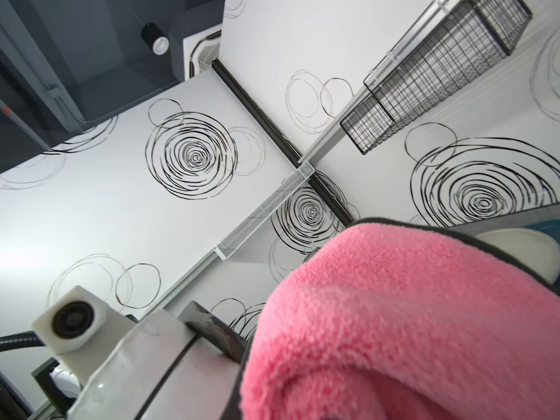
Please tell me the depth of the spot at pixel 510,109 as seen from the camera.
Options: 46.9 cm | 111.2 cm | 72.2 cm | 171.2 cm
46.9 cm
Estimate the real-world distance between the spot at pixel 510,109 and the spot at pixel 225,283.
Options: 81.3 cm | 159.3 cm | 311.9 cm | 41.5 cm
81.3 cm
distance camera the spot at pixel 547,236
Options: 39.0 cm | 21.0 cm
39.0 cm
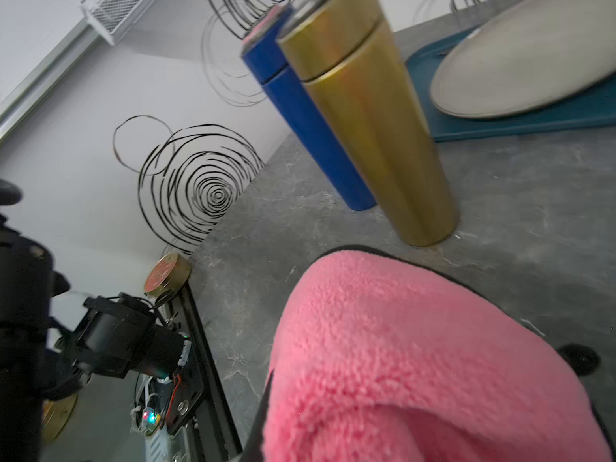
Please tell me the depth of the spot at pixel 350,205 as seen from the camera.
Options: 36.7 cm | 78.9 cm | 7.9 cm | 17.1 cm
36.7 cm
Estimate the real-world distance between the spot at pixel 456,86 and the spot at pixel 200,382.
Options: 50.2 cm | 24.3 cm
50.2 cm
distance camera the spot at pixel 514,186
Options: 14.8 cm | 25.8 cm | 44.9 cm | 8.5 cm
25.8 cm
